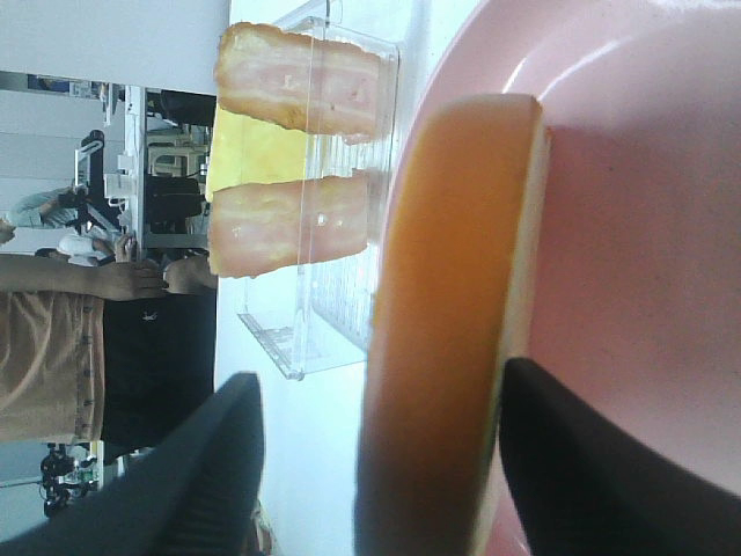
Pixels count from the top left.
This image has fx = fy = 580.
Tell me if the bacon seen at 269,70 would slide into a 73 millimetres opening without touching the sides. yes
